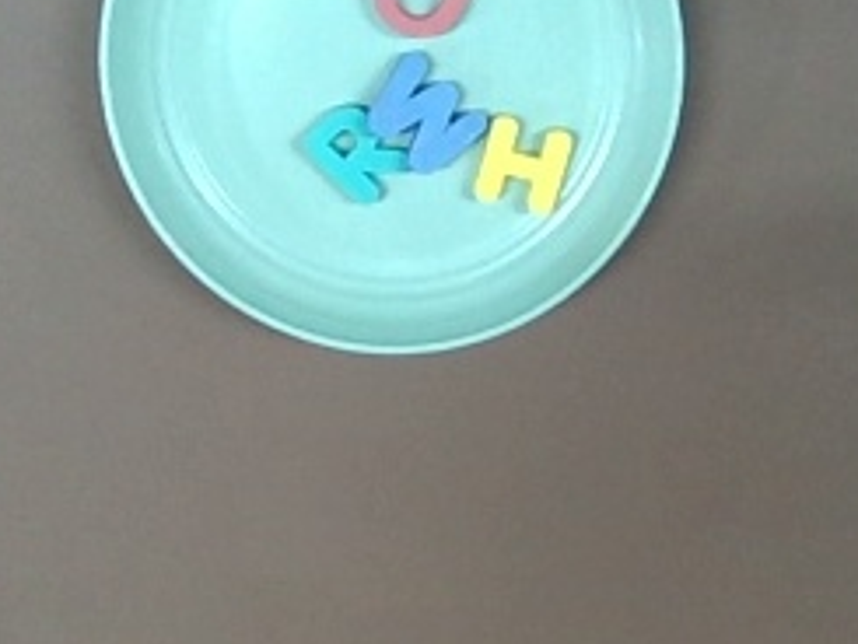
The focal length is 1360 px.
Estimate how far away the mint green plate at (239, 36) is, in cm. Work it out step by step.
True span ≈ 19.8 cm
Opposite edges: (103, 57), (681, 57)
Span in pixels = 681 - 103 = 578 px
Distance = focal length × true span / span in pixels = 1360 × 19.8 / 578 = 46.6 cm
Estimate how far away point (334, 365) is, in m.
0.530
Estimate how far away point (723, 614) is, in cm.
57.9
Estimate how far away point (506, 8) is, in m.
0.480
